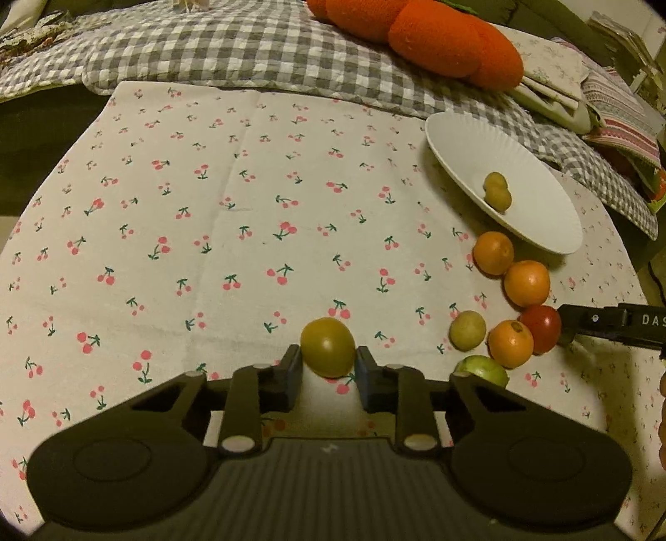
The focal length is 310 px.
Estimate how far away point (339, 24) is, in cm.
31.8
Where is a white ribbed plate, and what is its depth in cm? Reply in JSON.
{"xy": [473, 149], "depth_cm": 31.9}
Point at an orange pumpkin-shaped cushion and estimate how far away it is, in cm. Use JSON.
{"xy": [431, 34], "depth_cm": 27.4}
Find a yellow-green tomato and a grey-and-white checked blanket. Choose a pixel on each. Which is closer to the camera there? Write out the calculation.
Yellow-green tomato: pixel (327, 342), depth: about 15.0 cm
Grey-and-white checked blanket: pixel (253, 44), depth: about 28.7 cm
Compare the depths: 15.0 < 28.7
Closer to the camera: yellow-green tomato
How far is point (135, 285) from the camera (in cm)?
16.5
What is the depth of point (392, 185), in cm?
25.7
